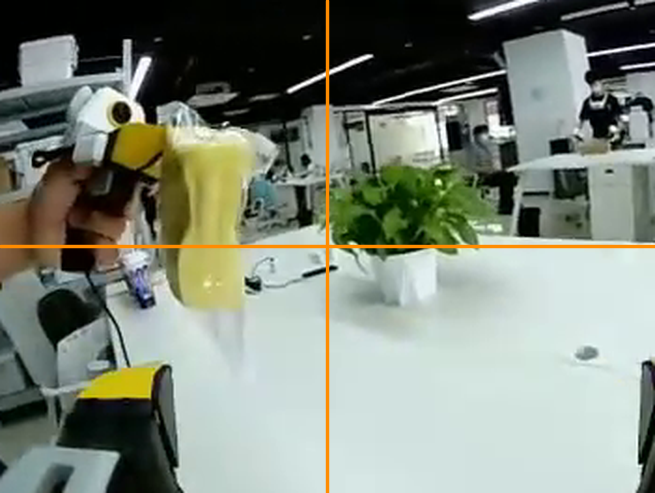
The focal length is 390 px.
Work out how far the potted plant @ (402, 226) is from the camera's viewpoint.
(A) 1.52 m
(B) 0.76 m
(B) 0.76 m

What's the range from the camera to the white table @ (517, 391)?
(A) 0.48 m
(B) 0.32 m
(A) 0.48 m

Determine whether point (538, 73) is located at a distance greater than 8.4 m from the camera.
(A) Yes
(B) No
(B) No

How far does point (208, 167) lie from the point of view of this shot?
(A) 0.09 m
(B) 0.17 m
(B) 0.17 m

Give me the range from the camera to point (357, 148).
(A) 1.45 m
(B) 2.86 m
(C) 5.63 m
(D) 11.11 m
(C) 5.63 m

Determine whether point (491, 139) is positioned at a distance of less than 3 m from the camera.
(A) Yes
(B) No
(B) No

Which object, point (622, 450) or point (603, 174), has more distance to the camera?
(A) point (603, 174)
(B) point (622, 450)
(A) point (603, 174)

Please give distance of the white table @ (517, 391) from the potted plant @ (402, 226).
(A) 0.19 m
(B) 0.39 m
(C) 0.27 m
(B) 0.39 m

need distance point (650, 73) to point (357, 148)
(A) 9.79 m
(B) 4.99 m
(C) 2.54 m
(B) 4.99 m

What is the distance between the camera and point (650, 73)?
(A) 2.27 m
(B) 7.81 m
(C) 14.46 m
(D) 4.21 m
(D) 4.21 m

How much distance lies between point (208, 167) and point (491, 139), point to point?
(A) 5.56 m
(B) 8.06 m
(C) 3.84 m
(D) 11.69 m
(A) 5.56 m

